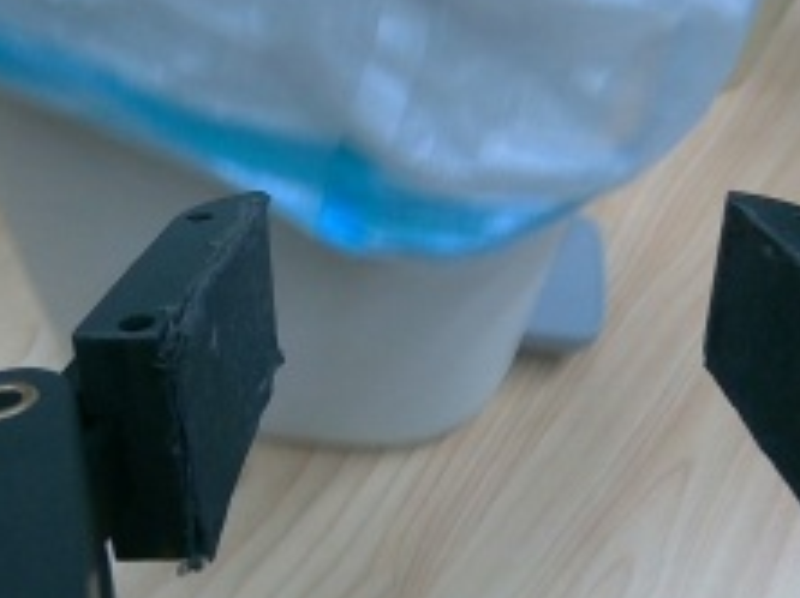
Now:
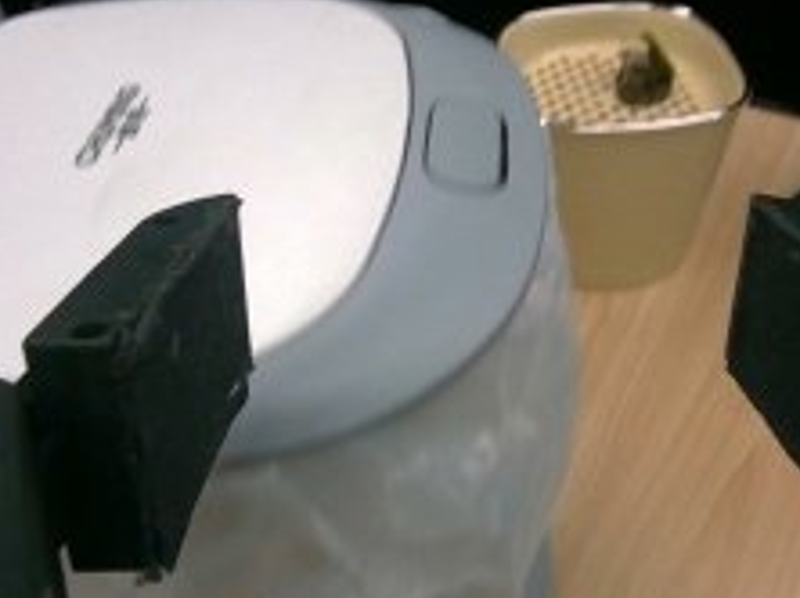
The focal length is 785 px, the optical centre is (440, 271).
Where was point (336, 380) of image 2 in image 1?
out of view
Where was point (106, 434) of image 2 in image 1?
on the gripper
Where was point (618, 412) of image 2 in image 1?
[670, 196]
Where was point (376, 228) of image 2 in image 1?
out of view
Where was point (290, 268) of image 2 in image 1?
out of view
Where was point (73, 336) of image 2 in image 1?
on the gripper
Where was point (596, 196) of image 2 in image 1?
out of view
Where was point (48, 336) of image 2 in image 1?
on the gripper
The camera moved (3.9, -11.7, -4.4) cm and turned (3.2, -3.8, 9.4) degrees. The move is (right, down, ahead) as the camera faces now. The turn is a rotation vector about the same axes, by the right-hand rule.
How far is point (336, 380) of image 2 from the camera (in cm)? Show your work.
Same point in image 1: out of view, so can't triangulate
Depth by eye ≈ 15.3 cm
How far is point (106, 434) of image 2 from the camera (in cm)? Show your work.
Same point in image 1: it moves with the camera, so can't triangulate
Depth by eye ≈ 7.6 cm
